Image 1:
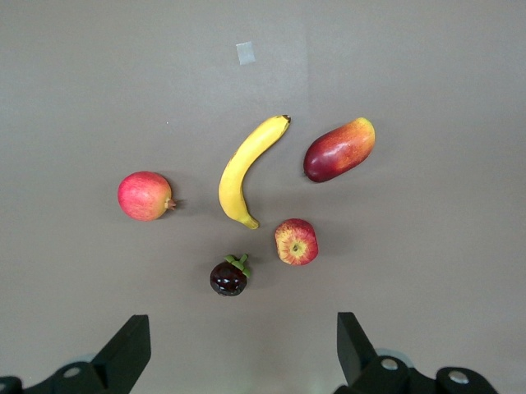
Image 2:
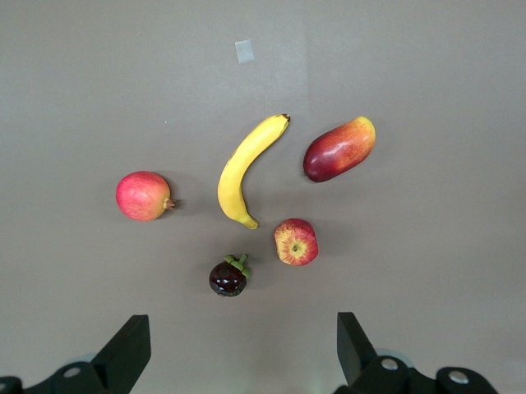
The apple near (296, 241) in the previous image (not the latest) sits 48.2 cm from the camera.
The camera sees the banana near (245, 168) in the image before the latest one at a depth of 48.4 cm.
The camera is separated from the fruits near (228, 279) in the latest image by 50.9 cm.
